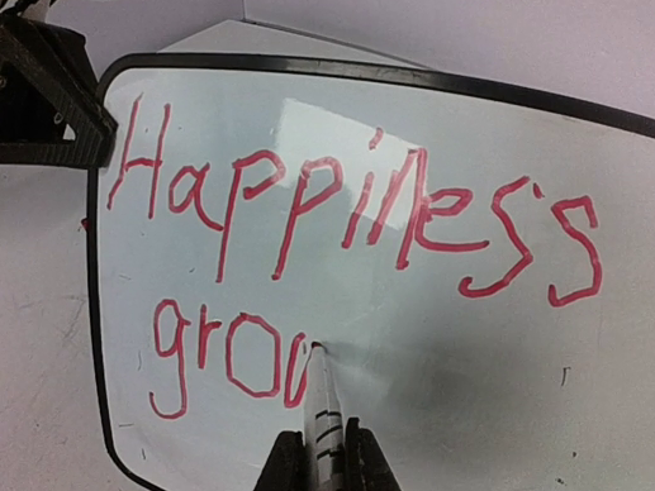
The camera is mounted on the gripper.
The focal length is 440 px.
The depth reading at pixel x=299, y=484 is 7.2 cm.
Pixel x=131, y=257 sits 16.2 cm from the camera.
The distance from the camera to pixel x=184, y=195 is 14.8 cm.
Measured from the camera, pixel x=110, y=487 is 21.1 cm away.
